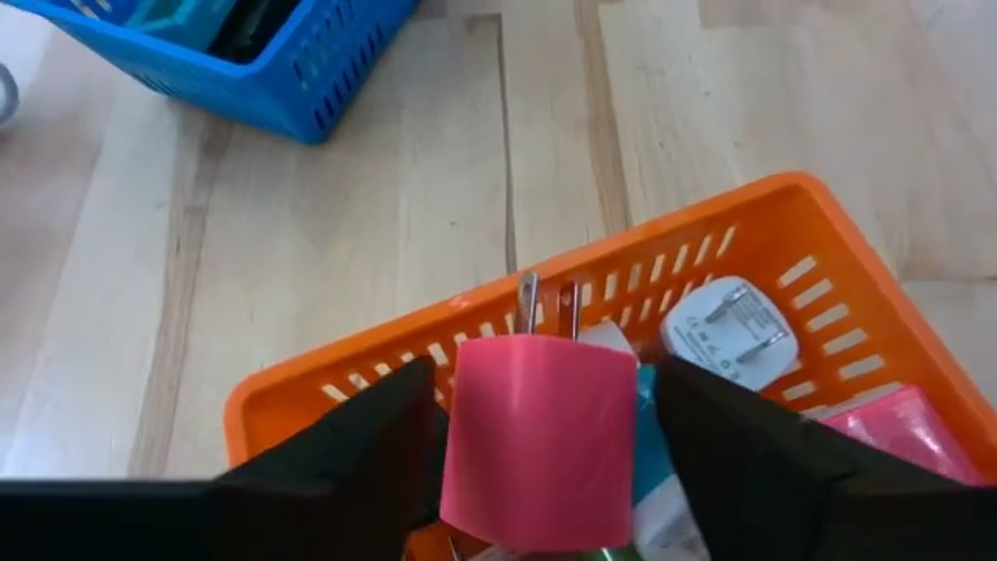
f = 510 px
<question>Assuming x increases rightward, does the white plug have a smaller x-coordinate than the image's centre pixel?</question>
<answer>no</answer>
<question>Would a small leftward step of the gripper, as seen by the wrist camera, shrink its side-to-side gap to the white plug?</question>
<answer>no</answer>
<question>Once the picture is rotated 180 degrees, which would have the smaller top-origin y pixel value, the white plug or the pink plug-like block at [539, 440]?</question>
<answer>the pink plug-like block</answer>
